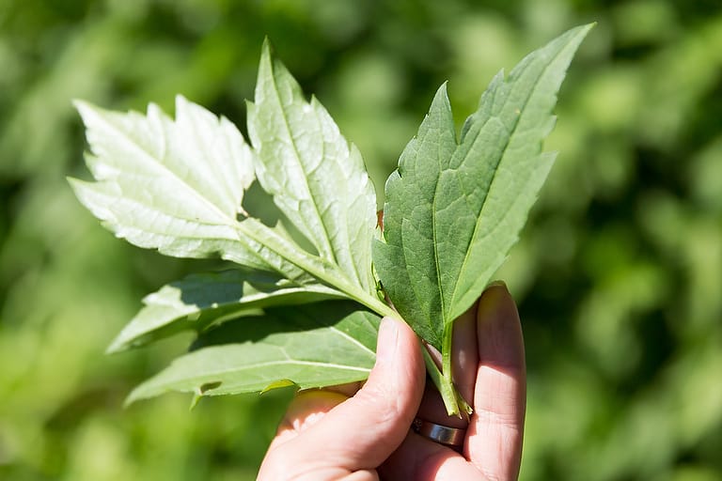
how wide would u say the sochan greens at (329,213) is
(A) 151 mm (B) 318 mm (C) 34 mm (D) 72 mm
A
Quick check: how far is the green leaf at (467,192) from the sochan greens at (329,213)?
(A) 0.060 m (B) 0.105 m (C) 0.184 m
A
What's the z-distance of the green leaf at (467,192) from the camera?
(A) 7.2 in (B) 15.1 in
B
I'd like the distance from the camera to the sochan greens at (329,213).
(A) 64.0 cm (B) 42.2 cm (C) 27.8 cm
B
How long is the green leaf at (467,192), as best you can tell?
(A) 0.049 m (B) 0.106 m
B
